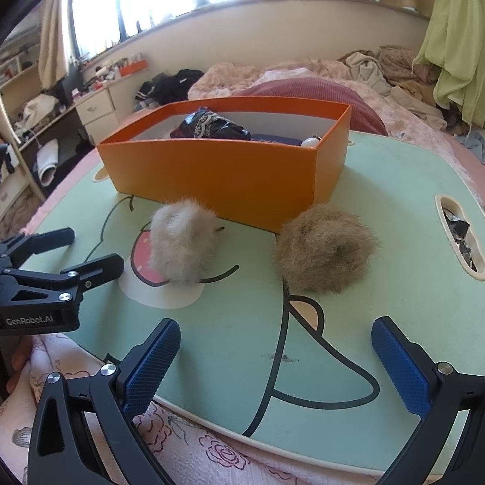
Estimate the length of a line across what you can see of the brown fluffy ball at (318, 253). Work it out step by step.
True size ~ 5.3 cm
Edges: (283, 276), (364, 225)
Size in pixels = sqrt((364 - 283)**2 + (276 - 225)**2) = 96 px
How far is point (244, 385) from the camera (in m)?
0.100
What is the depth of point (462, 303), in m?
0.117
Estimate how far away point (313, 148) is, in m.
0.106
